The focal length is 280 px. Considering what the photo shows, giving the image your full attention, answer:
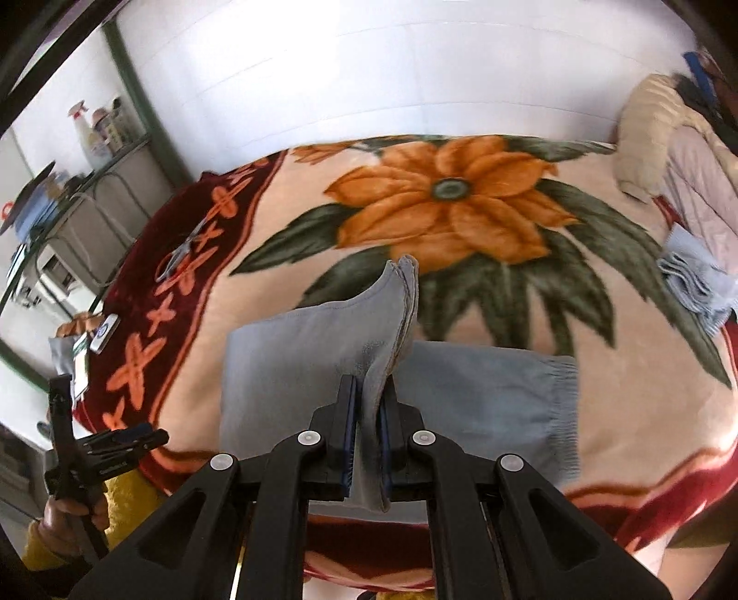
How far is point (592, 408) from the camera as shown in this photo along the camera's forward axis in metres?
0.219

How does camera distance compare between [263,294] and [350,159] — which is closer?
[263,294]

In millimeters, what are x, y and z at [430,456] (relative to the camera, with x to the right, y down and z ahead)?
(17, 41, 71)

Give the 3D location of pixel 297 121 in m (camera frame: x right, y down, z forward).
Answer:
(-0.214, -0.567, 0.694)

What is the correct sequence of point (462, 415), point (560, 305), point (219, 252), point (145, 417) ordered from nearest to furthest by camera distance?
point (462, 415), point (560, 305), point (145, 417), point (219, 252)

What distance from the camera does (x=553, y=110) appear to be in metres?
0.531

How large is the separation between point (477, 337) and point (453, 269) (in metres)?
0.108

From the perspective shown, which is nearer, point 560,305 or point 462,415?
point 462,415

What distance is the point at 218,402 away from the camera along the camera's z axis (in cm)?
32.2

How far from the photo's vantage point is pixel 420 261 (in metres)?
0.385

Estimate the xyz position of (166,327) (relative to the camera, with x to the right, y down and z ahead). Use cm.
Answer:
(-38.2, 3.0, 43.8)

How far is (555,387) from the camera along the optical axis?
217mm

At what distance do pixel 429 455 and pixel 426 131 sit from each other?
842 millimetres

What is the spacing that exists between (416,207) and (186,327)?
1.536 feet

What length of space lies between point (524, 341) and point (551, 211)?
0.970ft

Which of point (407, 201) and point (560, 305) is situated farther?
point (407, 201)

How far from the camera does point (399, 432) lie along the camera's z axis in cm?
8.2

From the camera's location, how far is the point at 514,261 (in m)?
0.351

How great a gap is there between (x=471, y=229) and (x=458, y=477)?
1.384 feet

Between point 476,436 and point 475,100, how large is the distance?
79.4 cm

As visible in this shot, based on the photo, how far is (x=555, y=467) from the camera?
0.630 feet

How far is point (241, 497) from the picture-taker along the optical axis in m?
0.062

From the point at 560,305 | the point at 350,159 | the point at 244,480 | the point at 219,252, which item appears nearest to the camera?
the point at 244,480
